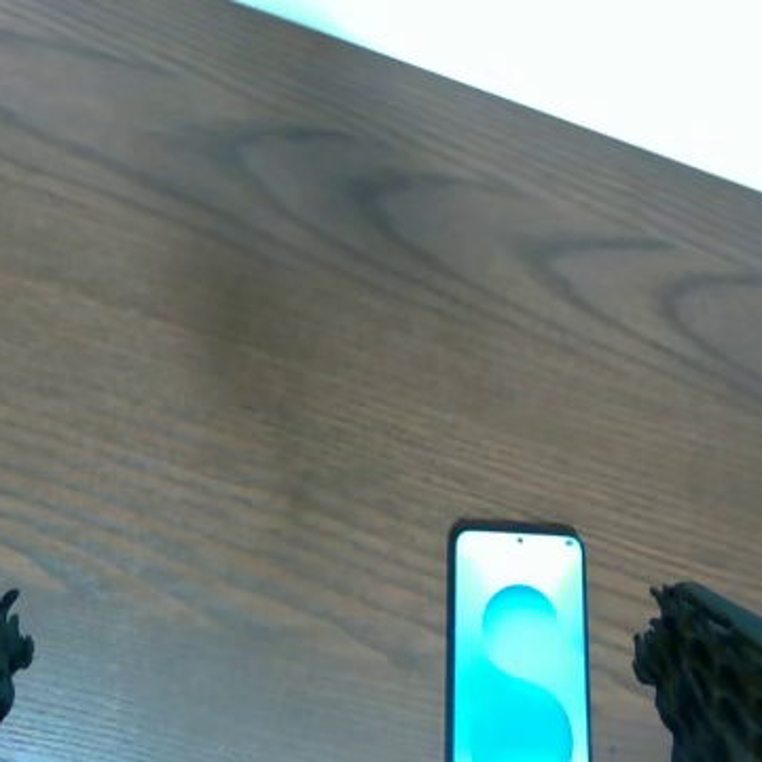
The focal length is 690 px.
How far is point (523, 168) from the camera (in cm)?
43.5
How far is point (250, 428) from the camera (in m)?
0.358
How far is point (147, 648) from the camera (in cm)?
32.1
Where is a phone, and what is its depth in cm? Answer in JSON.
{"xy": [519, 712], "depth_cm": 34.5}
